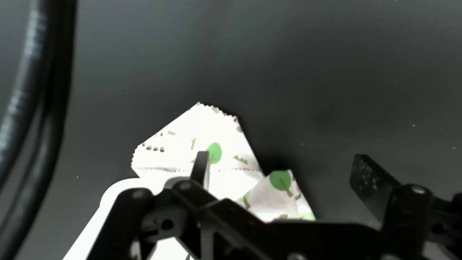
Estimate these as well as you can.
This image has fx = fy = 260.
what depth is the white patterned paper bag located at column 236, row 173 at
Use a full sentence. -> The distance between the camera and the white patterned paper bag located at column 236, row 173 comes out to 0.179m.
